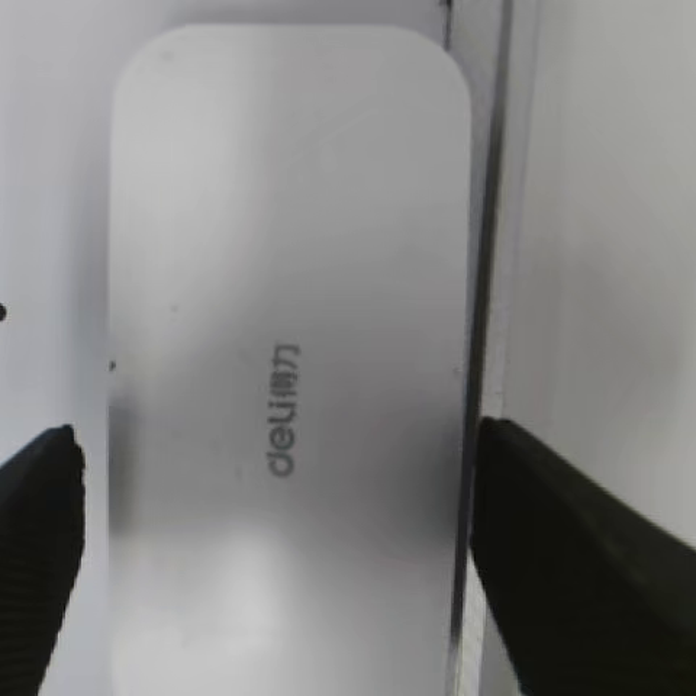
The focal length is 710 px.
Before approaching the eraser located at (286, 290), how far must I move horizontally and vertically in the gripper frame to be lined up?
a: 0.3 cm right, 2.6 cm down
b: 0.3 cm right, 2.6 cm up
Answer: b
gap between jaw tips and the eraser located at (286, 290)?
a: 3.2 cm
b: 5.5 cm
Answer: a
